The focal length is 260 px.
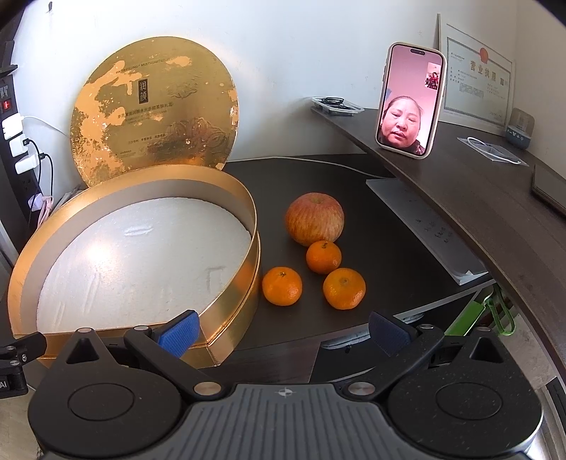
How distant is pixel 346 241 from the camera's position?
38.6cm

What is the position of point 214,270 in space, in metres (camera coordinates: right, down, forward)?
(-0.091, 0.029, 0.317)

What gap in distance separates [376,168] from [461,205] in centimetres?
38.1

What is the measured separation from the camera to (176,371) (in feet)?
0.202

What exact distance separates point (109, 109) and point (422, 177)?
54.2 centimetres

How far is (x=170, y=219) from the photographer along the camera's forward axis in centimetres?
39.2

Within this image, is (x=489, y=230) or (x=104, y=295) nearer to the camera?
(x=489, y=230)

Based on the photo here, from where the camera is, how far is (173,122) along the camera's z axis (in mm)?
414

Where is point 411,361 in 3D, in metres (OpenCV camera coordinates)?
(0.036, 0.033, 0.065)

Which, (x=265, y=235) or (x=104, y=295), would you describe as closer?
(x=104, y=295)

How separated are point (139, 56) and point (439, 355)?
1.908ft

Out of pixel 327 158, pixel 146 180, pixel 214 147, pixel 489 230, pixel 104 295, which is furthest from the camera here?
pixel 327 158

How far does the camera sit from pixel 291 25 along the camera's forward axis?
411 millimetres

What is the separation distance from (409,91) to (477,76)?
1.823ft

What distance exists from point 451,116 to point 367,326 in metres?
0.672

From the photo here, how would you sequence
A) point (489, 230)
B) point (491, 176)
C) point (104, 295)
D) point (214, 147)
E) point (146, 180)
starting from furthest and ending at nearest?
point (214, 147) > point (146, 180) > point (491, 176) > point (104, 295) > point (489, 230)

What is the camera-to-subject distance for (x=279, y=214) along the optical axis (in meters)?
0.435

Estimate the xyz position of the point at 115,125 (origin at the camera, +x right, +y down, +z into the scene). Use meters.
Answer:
(-0.329, -0.233, 0.384)

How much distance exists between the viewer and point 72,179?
48.8 cm

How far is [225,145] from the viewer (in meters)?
0.457

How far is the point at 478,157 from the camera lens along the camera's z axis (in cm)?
37.4

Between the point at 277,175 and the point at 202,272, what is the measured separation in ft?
0.993

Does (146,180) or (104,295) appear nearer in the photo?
(104,295)
